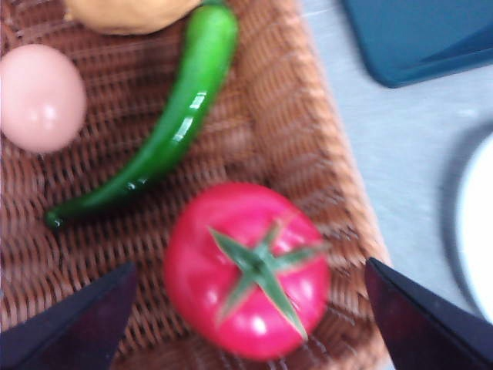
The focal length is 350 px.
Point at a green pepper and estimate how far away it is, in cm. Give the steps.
Location: (211, 35)
Edges: (93, 213), (235, 19)
Size in the image = √((235 - 93)² + (213 - 19)²) = 240 px
Real size ≈ 14.2 cm
Depth = focal length × real size / size in the image = 350 × 14.2 / 240 = 20.7 cm
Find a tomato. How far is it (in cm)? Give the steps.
Location: (257, 310)
Edges: (181, 215), (316, 325)
Size in the image = √((316 - 181)² + (325 - 215)²) = 174 px
Real size ≈ 8.0 cm
Depth = focal length × real size / size in the image = 350 × 8.0 / 174 = 16.1 cm
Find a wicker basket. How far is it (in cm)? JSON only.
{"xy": [273, 134], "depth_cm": 21.8}
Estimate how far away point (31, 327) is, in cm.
8.2
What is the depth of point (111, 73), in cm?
22.5
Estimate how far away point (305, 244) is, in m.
0.16
